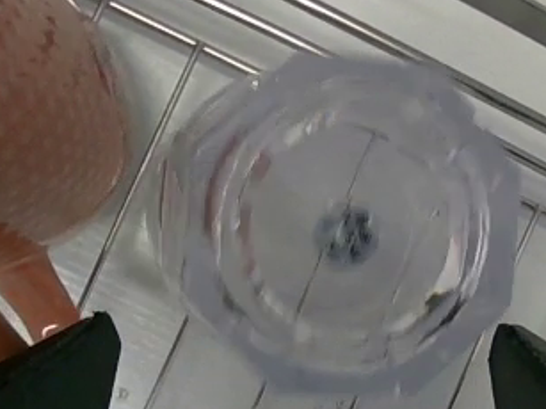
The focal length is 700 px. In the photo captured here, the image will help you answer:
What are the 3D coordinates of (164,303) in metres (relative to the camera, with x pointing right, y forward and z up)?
(-0.036, 0.238, -0.034)

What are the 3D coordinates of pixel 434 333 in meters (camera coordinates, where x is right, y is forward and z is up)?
(0.031, 0.128, -0.024)

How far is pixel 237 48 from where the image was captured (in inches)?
9.43

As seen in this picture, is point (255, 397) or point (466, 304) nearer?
point (466, 304)

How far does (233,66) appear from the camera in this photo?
239mm

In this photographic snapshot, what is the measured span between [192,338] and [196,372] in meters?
0.01

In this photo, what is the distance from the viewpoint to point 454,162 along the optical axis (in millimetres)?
133

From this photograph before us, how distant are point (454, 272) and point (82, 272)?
14.4 cm

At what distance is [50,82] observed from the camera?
0.14 metres

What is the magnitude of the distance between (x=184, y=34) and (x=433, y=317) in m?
0.15

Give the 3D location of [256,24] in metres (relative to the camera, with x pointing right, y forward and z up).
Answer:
(-0.004, 0.207, 0.052)

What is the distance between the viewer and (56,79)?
0.14m

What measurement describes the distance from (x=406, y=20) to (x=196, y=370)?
14.1 centimetres

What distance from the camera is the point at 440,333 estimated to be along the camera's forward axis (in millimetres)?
128

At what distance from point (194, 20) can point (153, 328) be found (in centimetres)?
10.4

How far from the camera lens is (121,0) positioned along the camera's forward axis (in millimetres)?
238

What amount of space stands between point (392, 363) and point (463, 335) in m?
0.01

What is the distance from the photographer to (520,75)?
0.801 feet

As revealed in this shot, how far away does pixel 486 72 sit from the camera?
0.24m

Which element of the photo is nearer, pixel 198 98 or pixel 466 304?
pixel 466 304
